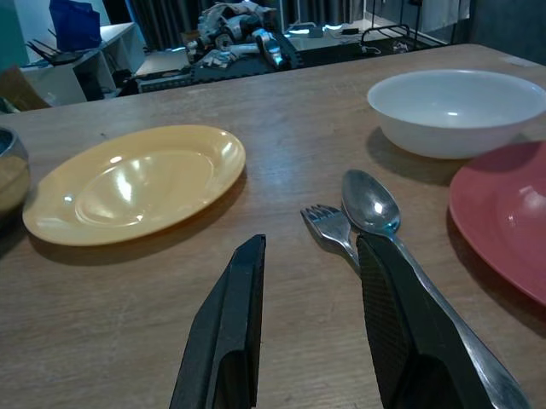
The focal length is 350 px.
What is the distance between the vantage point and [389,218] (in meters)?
0.238

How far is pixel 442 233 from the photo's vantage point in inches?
9.21

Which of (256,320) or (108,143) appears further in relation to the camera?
(108,143)

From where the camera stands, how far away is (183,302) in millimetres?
211

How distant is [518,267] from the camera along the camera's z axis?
191 mm

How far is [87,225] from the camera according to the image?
0.272 m

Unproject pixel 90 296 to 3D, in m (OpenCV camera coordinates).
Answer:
(-0.119, 0.061, 0.225)

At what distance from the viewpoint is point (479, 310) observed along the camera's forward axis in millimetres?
180

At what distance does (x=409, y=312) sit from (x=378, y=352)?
0.064ft

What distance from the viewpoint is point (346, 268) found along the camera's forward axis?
0.219m

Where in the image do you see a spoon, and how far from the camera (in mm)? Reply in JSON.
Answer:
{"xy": [373, 205], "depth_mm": 250}

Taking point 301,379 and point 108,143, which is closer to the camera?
point 301,379

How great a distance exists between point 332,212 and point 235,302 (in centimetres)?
19.2

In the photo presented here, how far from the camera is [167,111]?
19.86 inches

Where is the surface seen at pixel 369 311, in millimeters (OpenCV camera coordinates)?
(25, 29, 93)

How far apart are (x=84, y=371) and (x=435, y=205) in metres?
0.246

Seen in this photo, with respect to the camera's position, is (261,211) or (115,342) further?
(261,211)

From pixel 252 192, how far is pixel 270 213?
38mm
